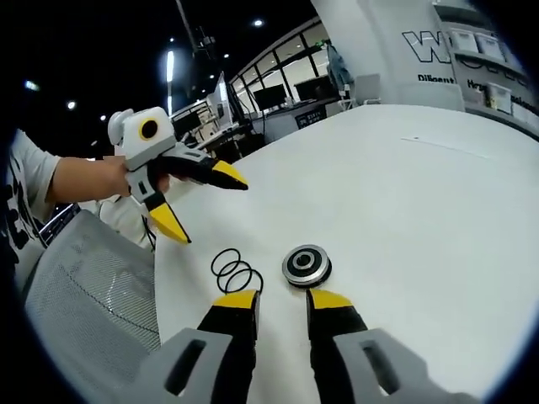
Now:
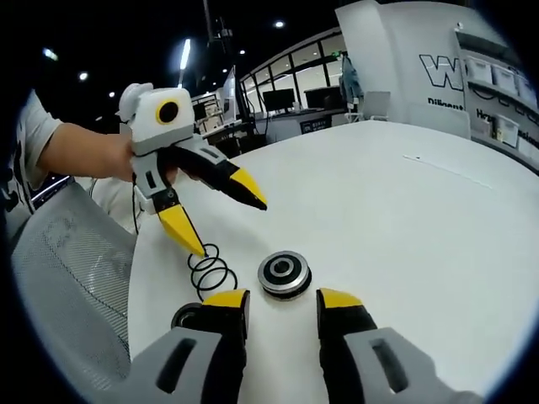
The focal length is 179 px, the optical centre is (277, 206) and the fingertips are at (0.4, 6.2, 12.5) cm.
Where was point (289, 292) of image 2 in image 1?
[313, 283]
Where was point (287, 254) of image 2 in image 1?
[307, 248]
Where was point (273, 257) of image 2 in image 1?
[294, 251]
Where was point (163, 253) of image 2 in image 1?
[182, 263]
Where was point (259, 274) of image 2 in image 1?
[283, 269]
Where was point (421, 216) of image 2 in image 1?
[424, 195]
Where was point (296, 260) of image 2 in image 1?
[316, 252]
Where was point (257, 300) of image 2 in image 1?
[282, 293]
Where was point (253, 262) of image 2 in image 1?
[274, 259]
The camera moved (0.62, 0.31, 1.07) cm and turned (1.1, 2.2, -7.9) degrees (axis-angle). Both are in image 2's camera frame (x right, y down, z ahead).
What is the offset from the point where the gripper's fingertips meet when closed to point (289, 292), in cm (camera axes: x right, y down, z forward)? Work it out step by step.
Same point in image 1: (313, 283)
Lens distortion: small
Without the rotation = (313, 283) rotated by (-1.1, -2.2, 7.9) degrees = (295, 290)
Parallax in x = 295 - 289 = 6 px, too small to triangulate
Depth by eye ≈ 12.4 cm
Right of the camera ≈ 0.9 cm
Down from the camera ≈ 6.6 cm
Offset = (right, down, depth) - fingertips = (0.9, 6.6, 12.4) - (0.4, 6.2, 12.5) = (0.5, 0.4, -0.1) cm
Would closing now pinch that exact spot? yes
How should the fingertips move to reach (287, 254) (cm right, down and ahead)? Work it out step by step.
Same point in image 1: (307, 248)
Lens distortion: small
Without the rotation = (307, 248) rotated by (-1.1, -2.2, 7.9) degrees = (294, 255)
Parallax in x = 294 - 287 = 7 px, too small to triangulate
Depth by eye ≈ 14.6 cm
Right of the camera ≈ 0.8 cm
Down from the camera ≈ 4.1 cm
Offset = (right, down, depth) - fingertips = (0.8, 4.1, 14.6) - (0.4, 6.2, 12.5) = (0.4, -2.1, 2.1) cm
Would closing now pinch that exact spot? no
